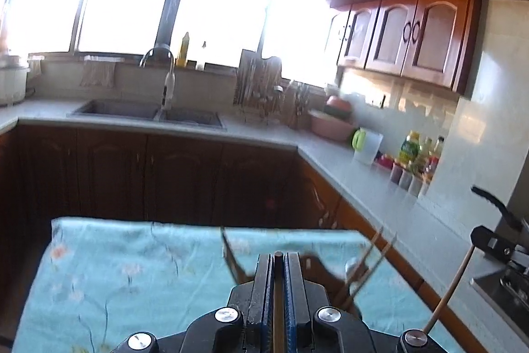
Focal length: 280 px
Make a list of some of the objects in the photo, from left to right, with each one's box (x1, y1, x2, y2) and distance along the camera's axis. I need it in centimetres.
stainless steel sink: [72, 100, 224, 129], 132.9 cm
silver faucet: [139, 43, 175, 112], 145.5 cm
yellow bottle: [398, 131, 420, 166], 127.6 cm

